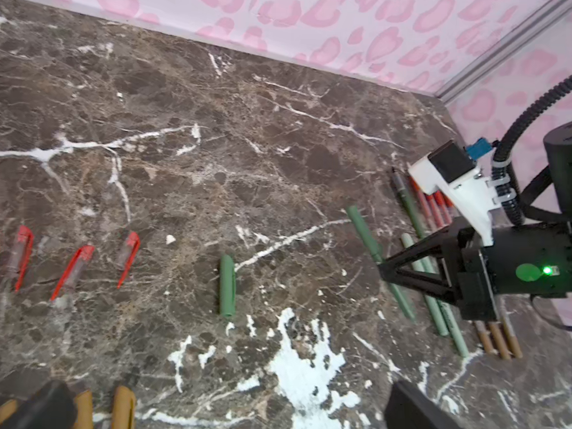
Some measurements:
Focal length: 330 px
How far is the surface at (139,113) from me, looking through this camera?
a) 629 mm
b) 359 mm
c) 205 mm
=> b
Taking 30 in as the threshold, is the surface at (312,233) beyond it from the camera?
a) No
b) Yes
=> a
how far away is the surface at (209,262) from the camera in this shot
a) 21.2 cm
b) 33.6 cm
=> b
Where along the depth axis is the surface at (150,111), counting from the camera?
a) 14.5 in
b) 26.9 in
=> a
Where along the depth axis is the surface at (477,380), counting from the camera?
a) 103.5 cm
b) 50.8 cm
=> b
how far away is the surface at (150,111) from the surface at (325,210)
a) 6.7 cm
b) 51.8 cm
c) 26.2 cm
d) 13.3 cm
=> c
